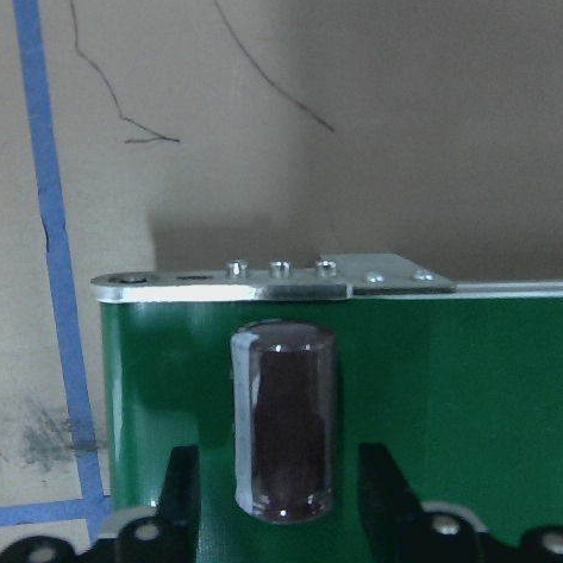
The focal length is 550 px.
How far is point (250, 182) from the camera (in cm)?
23.4
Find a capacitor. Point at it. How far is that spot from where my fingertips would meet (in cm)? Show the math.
Where the fingertips would meet: at (276, 477), depth ≈ 16.0 cm
Capacitor: at (285, 360), depth ≈ 16.0 cm
Ahead = object depth - fingertip depth = 16.0 - 16.0 = 0.0 cm
Right of the fingertips ≈ 0.2 cm
Down from the fingertips ≈ -3.4 cm
Distance = sqrt(ahead^2 + right^2 + down^2) = sqrt(0.0^2 + 0.2^2 + (-3.4)^2) = 3.4 cm
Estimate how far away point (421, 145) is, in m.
0.233
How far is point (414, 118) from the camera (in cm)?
23.1
